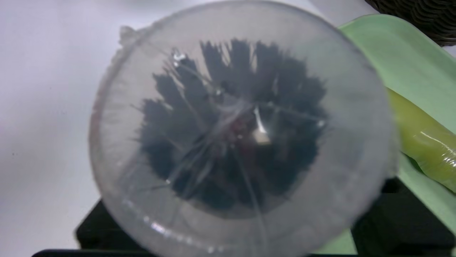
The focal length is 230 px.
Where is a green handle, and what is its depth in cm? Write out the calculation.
Location: (424, 142)
Edges: (409, 156), (436, 120)
Apparent span = sqrt((436 - 409)^2 + (156 - 120)^2) = 45 px
Actual span ≈ 2.9 cm
Distance = focal length * actual span / apparent span = 230 * 2.9 / 45 = 14.8 cm
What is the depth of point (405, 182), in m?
0.164
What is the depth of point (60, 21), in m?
0.274
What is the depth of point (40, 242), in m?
0.173
